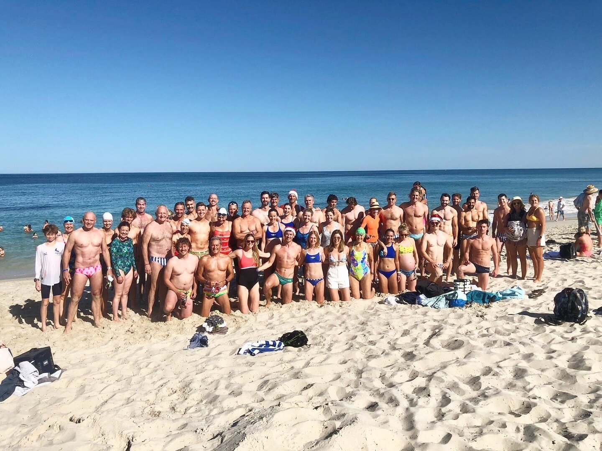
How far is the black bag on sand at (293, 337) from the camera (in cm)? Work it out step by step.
Edge pixels: (278, 339), (308, 339)
True size ≈ 40.0 cm
Size in the image = 308 - 278 = 30 px
Focal length ≈ 370 px
Distance = focal length · true size / size in the image = 370 · 40.0 / 30 = 493.3 cm
